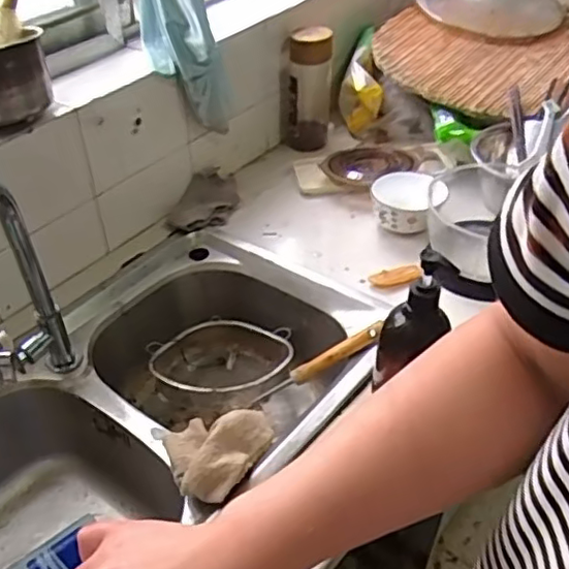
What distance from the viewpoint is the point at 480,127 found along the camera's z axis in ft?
3.566

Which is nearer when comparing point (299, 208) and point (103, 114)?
point (103, 114)

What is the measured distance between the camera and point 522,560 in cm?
33.9

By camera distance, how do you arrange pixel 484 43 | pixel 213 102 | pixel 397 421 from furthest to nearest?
1. pixel 484 43
2. pixel 213 102
3. pixel 397 421

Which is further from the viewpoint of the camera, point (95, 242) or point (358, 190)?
point (358, 190)

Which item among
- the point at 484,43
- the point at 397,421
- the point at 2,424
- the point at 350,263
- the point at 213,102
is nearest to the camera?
the point at 397,421

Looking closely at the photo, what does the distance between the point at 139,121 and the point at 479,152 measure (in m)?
0.521

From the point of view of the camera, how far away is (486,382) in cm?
37.4

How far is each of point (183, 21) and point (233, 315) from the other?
0.438 meters

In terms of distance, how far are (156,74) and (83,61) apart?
127mm

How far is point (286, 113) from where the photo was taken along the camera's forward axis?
120.7 centimetres

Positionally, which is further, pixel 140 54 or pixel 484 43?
pixel 484 43

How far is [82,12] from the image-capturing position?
978 mm

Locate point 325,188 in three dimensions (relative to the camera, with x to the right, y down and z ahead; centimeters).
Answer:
(6.6, -15.9, 109.4)

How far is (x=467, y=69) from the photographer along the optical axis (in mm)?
1171

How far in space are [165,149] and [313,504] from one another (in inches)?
29.79

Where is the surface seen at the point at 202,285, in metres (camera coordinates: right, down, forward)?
(-0.126, 0.002, 0.972)

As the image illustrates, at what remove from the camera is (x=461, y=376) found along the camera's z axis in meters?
0.379

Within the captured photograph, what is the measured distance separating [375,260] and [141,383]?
1.294 feet

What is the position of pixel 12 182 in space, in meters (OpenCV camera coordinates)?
(-0.352, -0.133, 0.801)

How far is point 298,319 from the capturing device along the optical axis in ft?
3.106

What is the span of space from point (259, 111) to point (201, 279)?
35.4 cm

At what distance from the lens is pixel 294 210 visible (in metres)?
1.070
